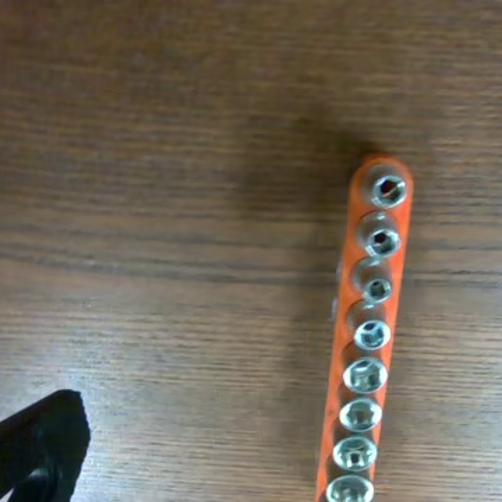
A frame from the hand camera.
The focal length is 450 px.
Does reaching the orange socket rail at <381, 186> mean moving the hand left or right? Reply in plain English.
In the photo, the orange socket rail at <381, 186> is found to the right of the gripper.
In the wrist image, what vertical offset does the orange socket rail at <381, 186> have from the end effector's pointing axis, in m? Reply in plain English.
Measured in the wrist cam image, the orange socket rail at <381, 186>'s vertical distance from the end effector's aim line is 0.038 m up.
